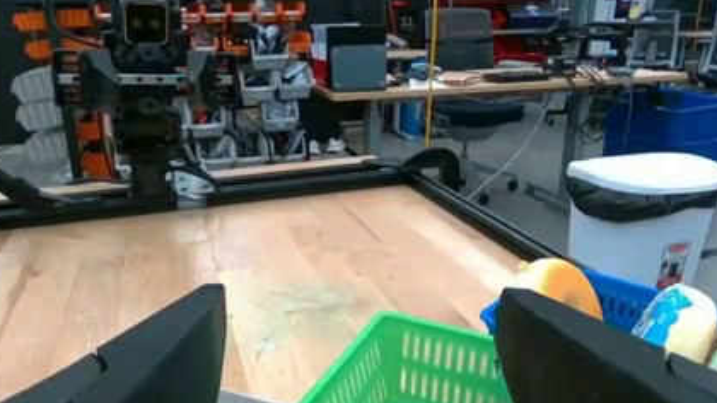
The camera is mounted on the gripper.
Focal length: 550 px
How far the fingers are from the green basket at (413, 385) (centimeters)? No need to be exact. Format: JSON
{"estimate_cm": 26}
